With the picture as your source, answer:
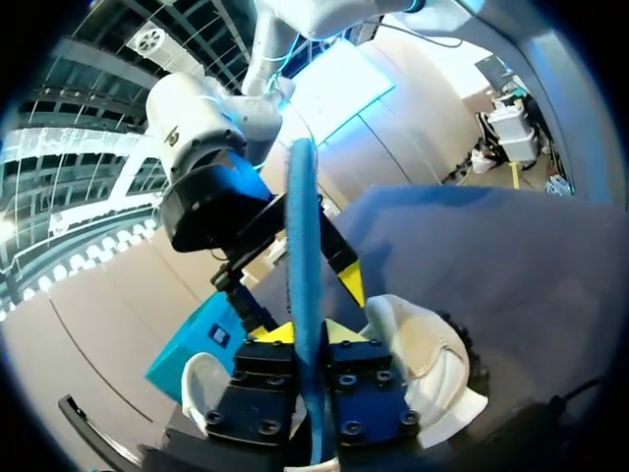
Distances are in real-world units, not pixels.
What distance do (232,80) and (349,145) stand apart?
442.7 cm

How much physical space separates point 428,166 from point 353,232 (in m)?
1.929

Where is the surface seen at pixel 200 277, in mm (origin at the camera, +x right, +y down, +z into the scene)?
(-1372, 447, 2235)

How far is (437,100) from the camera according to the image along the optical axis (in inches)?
66.08

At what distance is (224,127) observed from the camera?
0.171 meters

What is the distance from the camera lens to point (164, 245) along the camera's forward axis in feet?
6.775

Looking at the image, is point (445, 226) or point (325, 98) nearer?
point (445, 226)

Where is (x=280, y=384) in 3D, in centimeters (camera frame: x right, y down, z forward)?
(-1.2, 5.2, 6.2)

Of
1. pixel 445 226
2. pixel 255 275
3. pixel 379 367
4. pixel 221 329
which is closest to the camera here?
pixel 379 367

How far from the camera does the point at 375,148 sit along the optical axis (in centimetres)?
190.8

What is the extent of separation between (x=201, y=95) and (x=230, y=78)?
224.70 inches

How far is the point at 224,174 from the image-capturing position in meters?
0.126

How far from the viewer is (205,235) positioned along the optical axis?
0.458 feet

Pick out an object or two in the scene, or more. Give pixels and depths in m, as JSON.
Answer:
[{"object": "insole", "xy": [302, 294], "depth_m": 0.074}]

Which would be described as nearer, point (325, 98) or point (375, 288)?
point (375, 288)

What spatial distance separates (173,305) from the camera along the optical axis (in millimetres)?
1803

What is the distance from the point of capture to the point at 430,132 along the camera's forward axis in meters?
1.810

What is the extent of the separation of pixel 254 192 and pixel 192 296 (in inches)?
98.12
